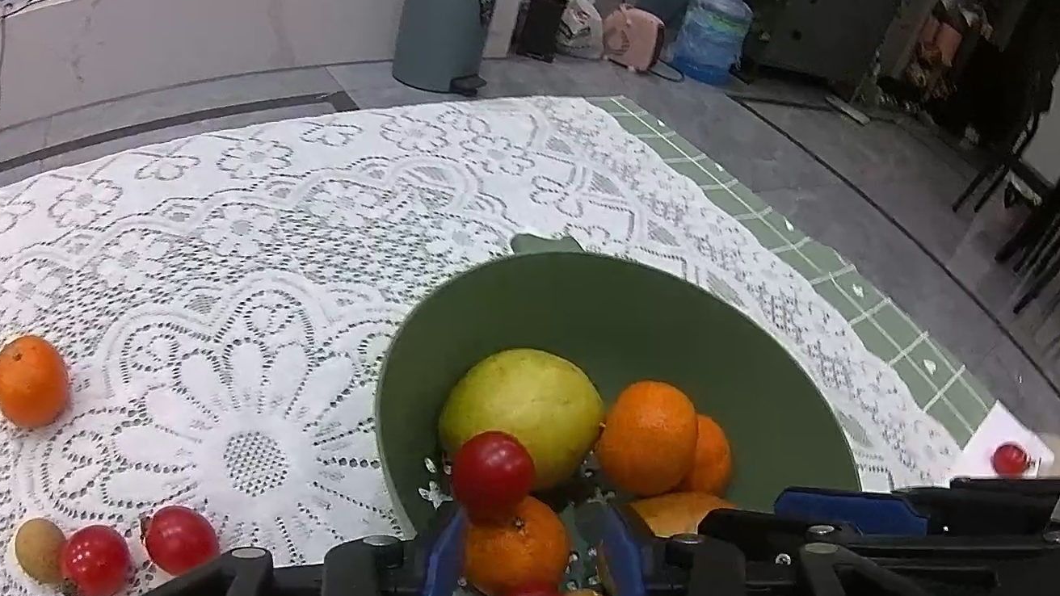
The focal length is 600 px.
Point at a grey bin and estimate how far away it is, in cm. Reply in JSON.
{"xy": [447, 18], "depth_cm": 135.9}
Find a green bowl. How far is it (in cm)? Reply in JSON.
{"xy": [612, 285], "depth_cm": 28.3}
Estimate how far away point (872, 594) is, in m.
0.080
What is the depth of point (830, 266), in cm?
51.9
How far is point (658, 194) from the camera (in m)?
0.514
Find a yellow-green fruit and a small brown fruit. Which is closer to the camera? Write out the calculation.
Yellow-green fruit: at (523, 406), depth ≈ 24.0 cm
Small brown fruit: at (39, 547), depth ≈ 17.1 cm
Comparison: 17.1 < 24.0
Closer to the camera: small brown fruit
